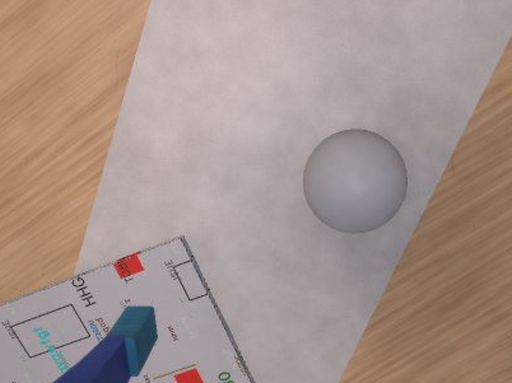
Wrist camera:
(1) What's the left-right separation from the fingertips to the surface at (x=384, y=46)? Reply in plain English.
Solution: 41 mm to the right or so.
(2) Relative to my fingertips, how far to the side is the book? Reply in plain English.
Solution: I'd say 178 mm to the left.
(3) Which one are the fingertips closer to: the ball or the surface at (x=502, y=377)? Reply in plain English.
Solution: Looks like the ball.
(4) How far ahead of the fingertips is the book, measured along the gripper's pointing direction? Reply in plain English.
Solution: 198 mm.
(5) What's the remaining forward stroke to the surface at (x=384, y=46)? Reply in plain English.
Solution: 217 mm along the approach axis.
(6) Seen from my wrist camera, is the surface at (x=384, y=46) above or below my line, and how far? Reply in plain English.
Solution: Approximately 73 mm up.
